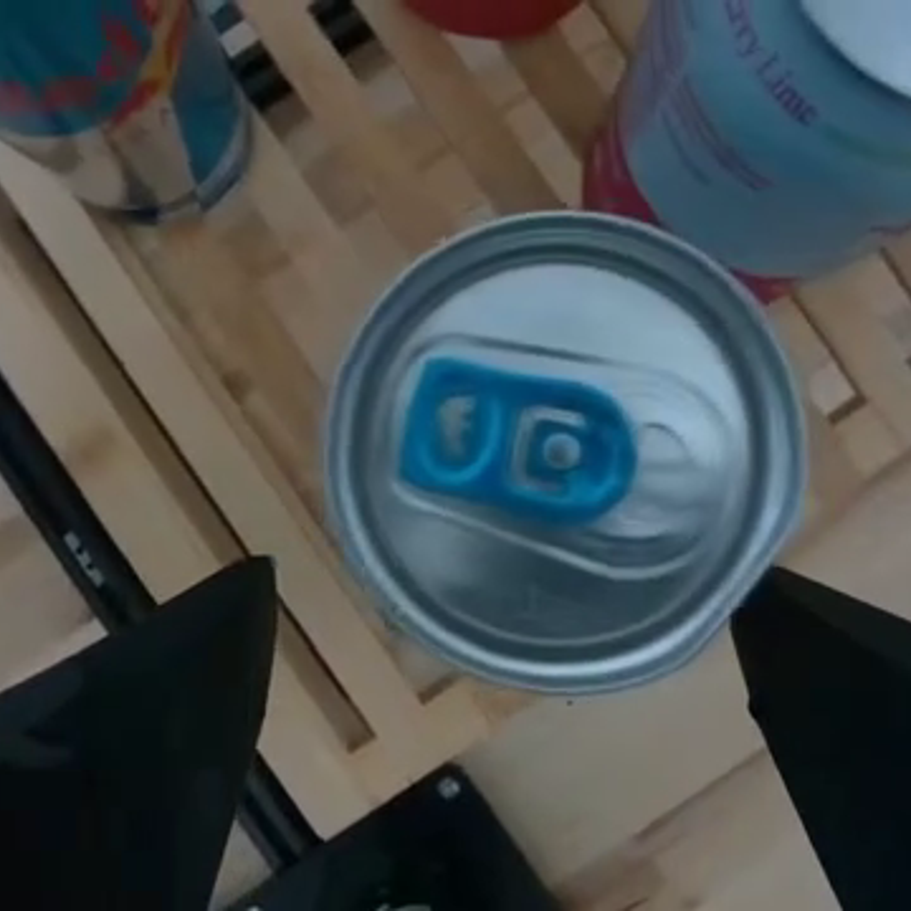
Counting pixel columns from the left edge, does the silver can at (565, 426) sit in a lower-numbered column than the blue can at (94, 79)?
no

Coming at the silver can at (565, 426) from the same side as the blue can at (94, 79): is that the right or left in the camera image?
left

Viewed upside down, would the blue can at (94, 79) look lower in the photo than the silver can at (565, 426)?
yes

